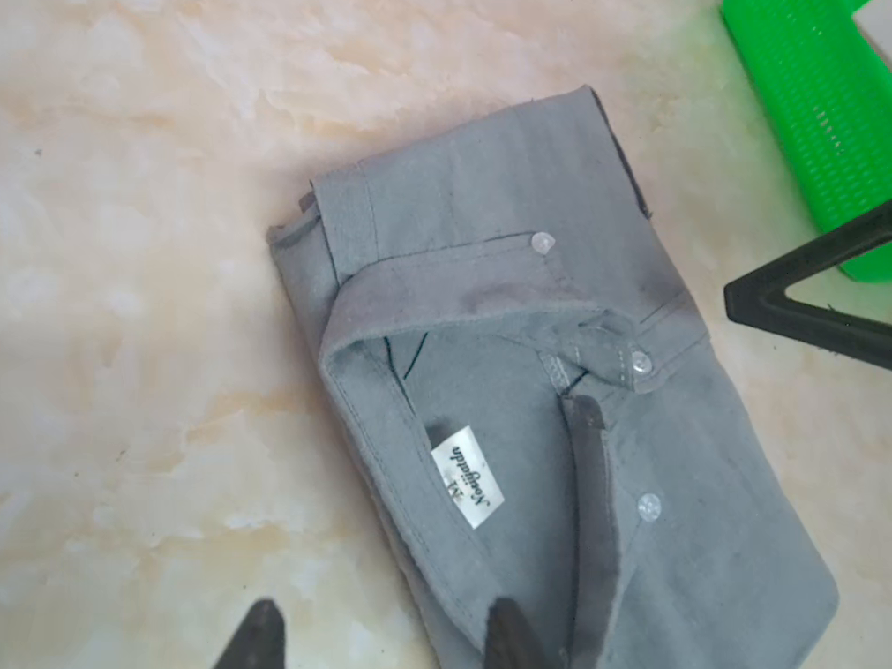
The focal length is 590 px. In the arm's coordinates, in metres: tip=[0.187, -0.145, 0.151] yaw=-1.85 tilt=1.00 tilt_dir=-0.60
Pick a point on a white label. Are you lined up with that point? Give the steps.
White label: at (463, 486)
Going straight down, the gripper lands at: (190, 625)
Error right in the image ≈ 0.098 m
Error up in the image ≈ 0.047 m
Image right, in the arm's axes = (cos(yaw), sin(yaw)) = (cos(-1.85), sin(-1.85)) = (-0.276, -0.961)
Image up, in the arm's axes = (-sin(yaw), cos(yaw)) = (0.961, -0.276)
Move = error right × image right + error up × image up = 0.098 × (-0.276, -0.961) + 0.047 × (0.961, -0.276) = (0.018, -0.107) m
Goal = tip + move = (0.187, -0.145) + (0.018, -0.107) = (0.205, -0.252) m
Length of the move = √(0.018² + (-0.107)²) = 0.109 m
Lined up (within 0.02 m)? 0.109 ≥ 0.02, so no
